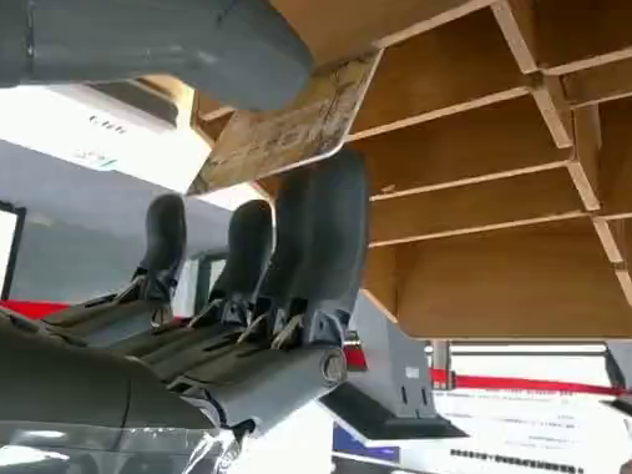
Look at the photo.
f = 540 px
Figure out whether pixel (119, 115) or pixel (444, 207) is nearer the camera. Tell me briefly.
Should be pixel (444, 207).
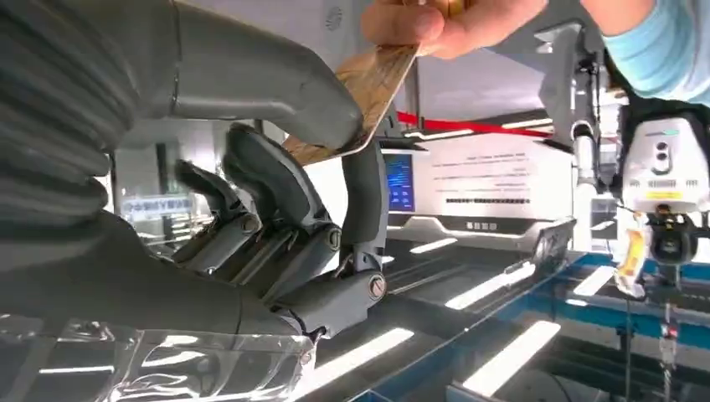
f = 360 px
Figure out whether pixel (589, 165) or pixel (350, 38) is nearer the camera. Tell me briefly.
Should be pixel (350, 38).
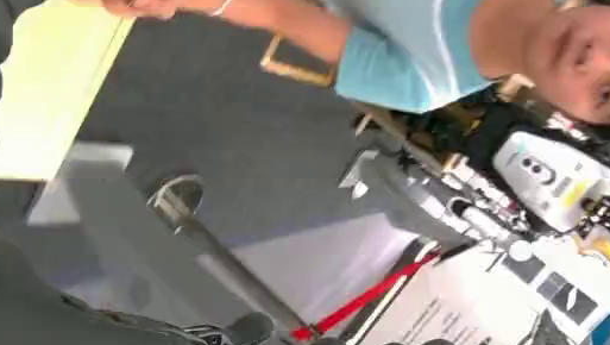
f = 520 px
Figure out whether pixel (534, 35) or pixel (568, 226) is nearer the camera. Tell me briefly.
Should be pixel (534, 35).
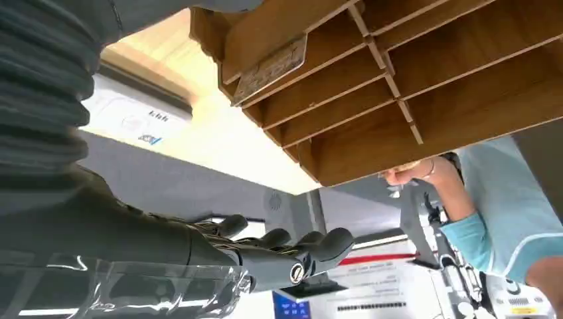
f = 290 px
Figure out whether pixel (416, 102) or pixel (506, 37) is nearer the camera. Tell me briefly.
Should be pixel (506, 37).
